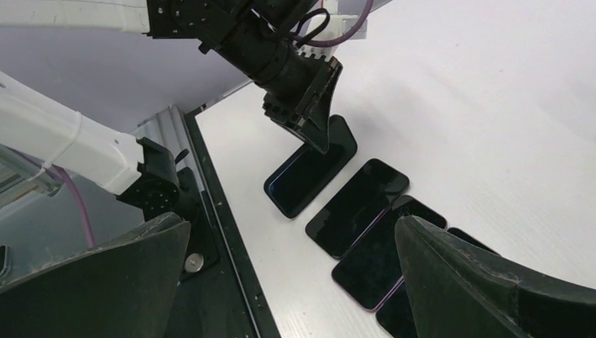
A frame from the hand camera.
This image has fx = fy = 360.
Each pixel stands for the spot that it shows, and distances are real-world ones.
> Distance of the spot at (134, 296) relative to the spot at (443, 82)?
0.563 m
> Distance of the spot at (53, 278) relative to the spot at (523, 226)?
0.457 m
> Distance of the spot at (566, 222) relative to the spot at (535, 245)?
0.044 m
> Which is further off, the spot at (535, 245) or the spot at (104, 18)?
the spot at (535, 245)
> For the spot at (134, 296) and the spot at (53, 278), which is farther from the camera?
the spot at (134, 296)
